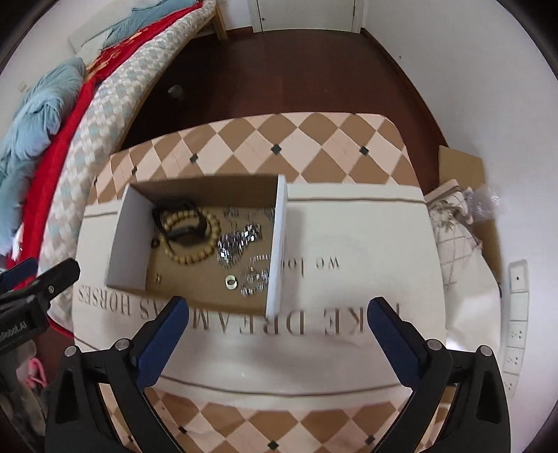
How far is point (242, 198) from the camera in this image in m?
0.23

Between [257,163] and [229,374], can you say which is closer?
[229,374]

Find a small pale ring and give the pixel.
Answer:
[231,281]

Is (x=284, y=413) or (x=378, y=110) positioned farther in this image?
(x=378, y=110)

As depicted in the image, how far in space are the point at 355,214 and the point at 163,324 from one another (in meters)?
0.22

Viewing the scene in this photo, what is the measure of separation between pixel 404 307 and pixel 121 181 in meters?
0.46

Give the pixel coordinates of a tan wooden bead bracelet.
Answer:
[193,244]

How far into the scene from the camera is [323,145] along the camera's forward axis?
269mm

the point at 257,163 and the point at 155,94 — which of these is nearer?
the point at 257,163

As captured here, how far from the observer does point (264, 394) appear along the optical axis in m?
0.19

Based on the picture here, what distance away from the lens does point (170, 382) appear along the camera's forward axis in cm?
20.0

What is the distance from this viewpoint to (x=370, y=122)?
27.8 cm

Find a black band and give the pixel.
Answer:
(178, 221)

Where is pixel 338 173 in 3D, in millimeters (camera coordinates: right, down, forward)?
(76, -80, 256)

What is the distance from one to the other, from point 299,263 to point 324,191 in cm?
9.2

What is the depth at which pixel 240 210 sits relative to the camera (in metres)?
0.25

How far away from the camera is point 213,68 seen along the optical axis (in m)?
1.07

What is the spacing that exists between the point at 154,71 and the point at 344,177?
2.522 feet

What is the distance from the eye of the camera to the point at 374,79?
0.93 m

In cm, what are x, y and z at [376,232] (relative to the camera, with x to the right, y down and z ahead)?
(11.5, -0.5, 23.2)
